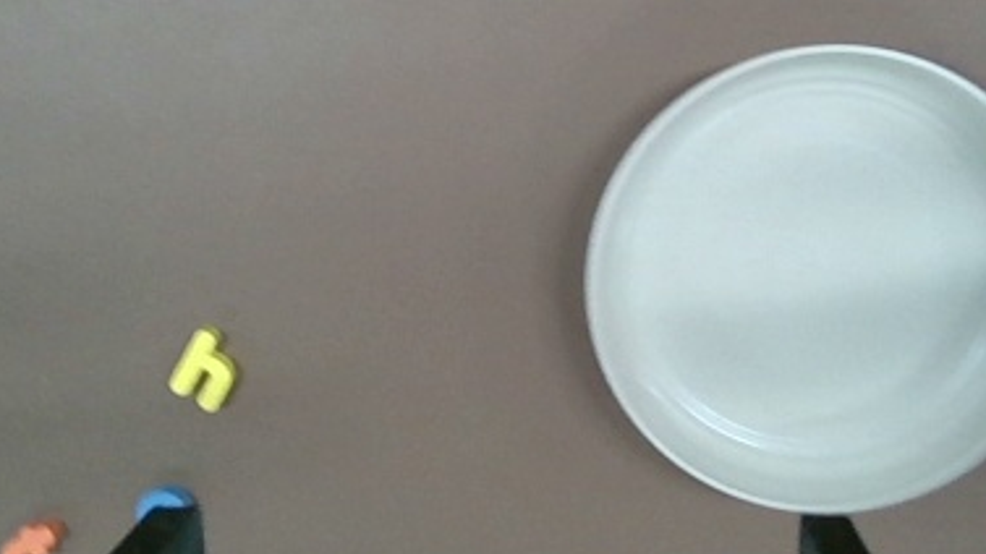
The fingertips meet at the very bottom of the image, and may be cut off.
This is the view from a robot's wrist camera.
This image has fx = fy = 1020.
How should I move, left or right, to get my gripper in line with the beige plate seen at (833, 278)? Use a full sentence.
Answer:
In this image, the beige plate seen at (833, 278) sits on the gripper's right.
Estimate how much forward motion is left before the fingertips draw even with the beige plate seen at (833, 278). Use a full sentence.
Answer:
To be level with the beige plate seen at (833, 278), the gripper must still advance 26.8 cm.
